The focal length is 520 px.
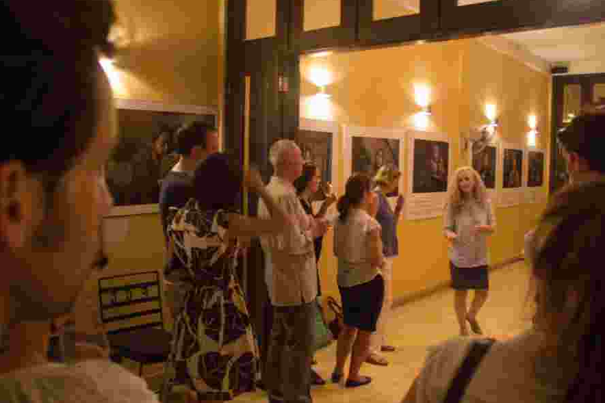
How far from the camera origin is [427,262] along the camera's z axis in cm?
832

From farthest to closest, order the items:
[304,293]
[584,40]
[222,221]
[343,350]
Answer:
[584,40] → [343,350] → [304,293] → [222,221]

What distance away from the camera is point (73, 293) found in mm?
583

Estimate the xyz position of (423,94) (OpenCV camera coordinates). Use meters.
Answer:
(1.88, -1.66, 8.00)

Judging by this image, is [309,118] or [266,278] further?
[309,118]

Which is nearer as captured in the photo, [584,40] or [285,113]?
[285,113]

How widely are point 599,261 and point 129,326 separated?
13.4 feet

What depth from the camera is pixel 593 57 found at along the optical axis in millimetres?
11020

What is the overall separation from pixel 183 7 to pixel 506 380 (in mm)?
4611

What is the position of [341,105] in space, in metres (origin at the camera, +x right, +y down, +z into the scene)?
(0.49, -1.21, 6.48)

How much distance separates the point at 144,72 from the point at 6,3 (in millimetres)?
4273

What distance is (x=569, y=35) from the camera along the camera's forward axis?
9442 millimetres

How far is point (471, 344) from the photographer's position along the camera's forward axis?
1007 millimetres

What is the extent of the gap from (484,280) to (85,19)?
19.2 feet

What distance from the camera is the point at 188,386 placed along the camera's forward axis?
2892 millimetres

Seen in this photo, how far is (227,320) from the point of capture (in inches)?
114

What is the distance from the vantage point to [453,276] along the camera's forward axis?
5934 millimetres

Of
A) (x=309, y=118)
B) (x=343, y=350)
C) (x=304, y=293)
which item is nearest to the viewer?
(x=304, y=293)

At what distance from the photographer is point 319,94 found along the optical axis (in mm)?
6080

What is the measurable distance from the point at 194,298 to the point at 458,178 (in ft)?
12.8

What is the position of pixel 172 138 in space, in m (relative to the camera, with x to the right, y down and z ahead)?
(-1.18, -0.57, 4.71)

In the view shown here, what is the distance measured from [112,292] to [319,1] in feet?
12.1

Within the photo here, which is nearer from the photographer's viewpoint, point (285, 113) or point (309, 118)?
point (285, 113)
